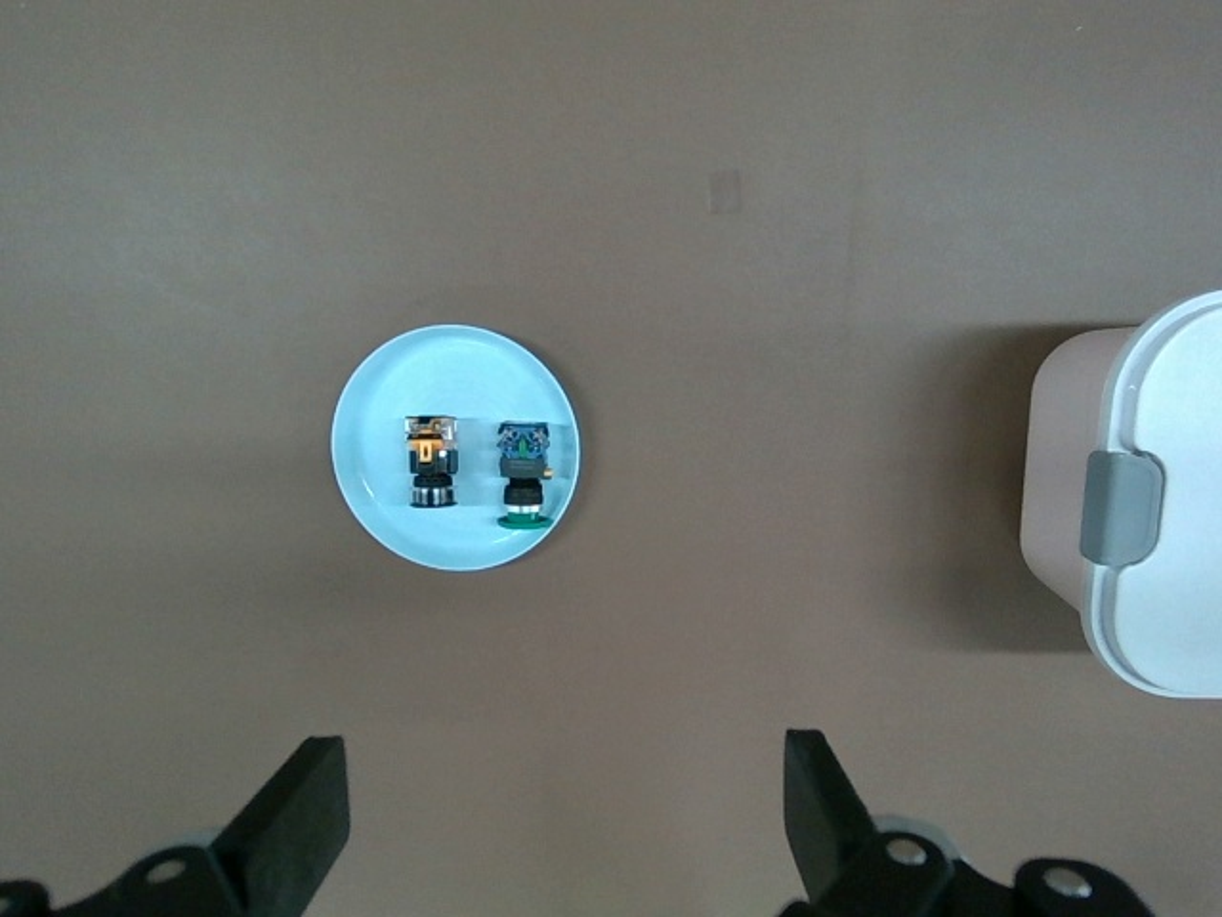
**Planning a pinch grasp on the pale blue plate: how wide is it? Reply in plain English.**
Best guess: 18.5 centimetres.

**what is distance of the pale blue plate to the camera
Reply in plain English.**
55.4 centimetres or so.

